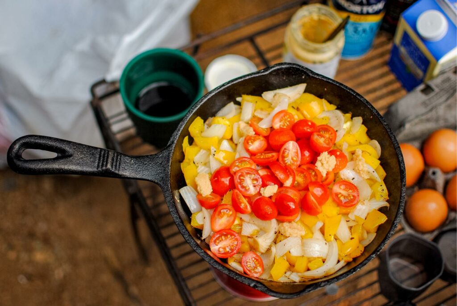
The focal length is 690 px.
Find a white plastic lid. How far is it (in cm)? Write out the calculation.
Pixel: (226, 69)
Endpoints: (205, 78), (250, 60)
Size in the image = sqrt((250 - 205)^2 + (78 - 60)^2) = 48 px
Real size: about 6.8 cm
Depth = focal length * real size / size in the image = 690 * 6.8 / 48 = 97.8 cm
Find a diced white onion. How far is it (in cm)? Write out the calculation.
Pixel: (287, 91)
Endpoints: (262, 97), (305, 87)
Size in the image = sqrt((305 - 262)^2 + (97 - 87)^2) = 44 px
Real size: about 4.8 cm
Depth = focal length * real size / size in the image = 690 * 4.8 / 44 = 75.3 cm
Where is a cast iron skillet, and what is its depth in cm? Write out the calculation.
Pixel: (175, 178)
Endpoints: (7, 156), (402, 170)
Size in the image = sqrt((402 - 7)^2 + (170 - 156)^2) = 395 px
Real size: about 38.6 cm
Depth = focal length * real size / size in the image = 690 * 38.6 / 395 = 67.4 cm
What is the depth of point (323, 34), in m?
0.844
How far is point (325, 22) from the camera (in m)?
0.834
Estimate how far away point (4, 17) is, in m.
0.920
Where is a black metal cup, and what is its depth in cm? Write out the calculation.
Pixel: (409, 267)
Endpoints: (384, 295), (431, 242)
Size in the image = sqrt((431 - 384)^2 + (295 - 242)^2) = 71 px
Real size: about 8.1 cm
Depth = focal length * real size / size in the image = 690 * 8.1 / 71 = 78.7 cm
